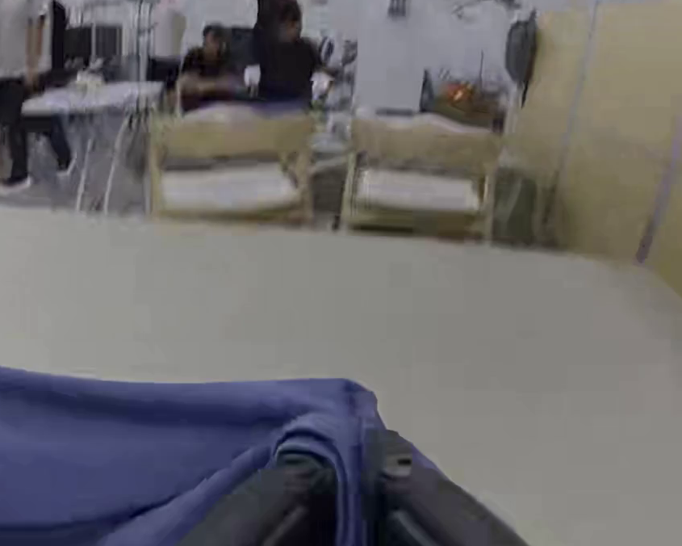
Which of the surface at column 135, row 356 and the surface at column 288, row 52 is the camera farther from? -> The surface at column 288, row 52, it's more distant.
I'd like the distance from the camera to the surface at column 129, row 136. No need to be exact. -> That's 2.0 m.
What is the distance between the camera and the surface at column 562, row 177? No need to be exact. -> It's 2.3 m away.
